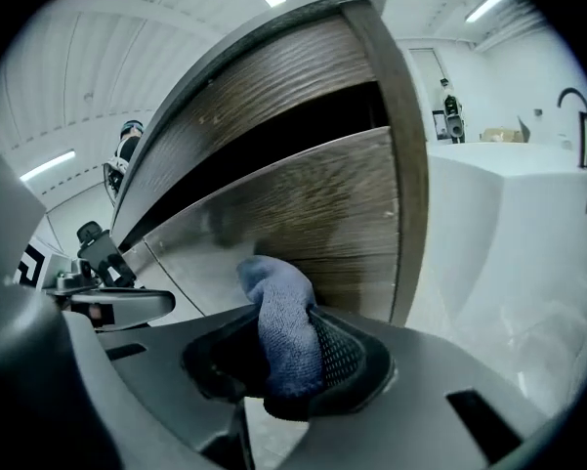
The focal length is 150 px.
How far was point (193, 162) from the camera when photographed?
3.74 inches

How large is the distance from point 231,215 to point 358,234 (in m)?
0.097

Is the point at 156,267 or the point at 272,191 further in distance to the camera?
the point at 156,267

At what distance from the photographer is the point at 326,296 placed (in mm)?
135

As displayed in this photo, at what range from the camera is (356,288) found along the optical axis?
4.73 inches

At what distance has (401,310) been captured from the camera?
0.393 ft

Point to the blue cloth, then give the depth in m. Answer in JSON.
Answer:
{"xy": [280, 320], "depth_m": 0.075}

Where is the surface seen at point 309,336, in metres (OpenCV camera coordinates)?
(0.009, 0.058, 0.076)

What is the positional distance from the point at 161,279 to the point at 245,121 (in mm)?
392

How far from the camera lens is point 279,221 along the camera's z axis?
0.348 ft

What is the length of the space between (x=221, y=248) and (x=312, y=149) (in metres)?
0.124

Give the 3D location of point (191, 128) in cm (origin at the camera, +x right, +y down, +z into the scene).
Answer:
(-7.4, -7.8, 8.1)

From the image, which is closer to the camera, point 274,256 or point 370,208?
point 370,208

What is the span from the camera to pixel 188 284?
0.749 ft

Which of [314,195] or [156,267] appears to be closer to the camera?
[314,195]

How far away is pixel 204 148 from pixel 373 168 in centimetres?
11.1

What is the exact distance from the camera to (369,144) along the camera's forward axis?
0.217 ft

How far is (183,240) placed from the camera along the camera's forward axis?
0.159m
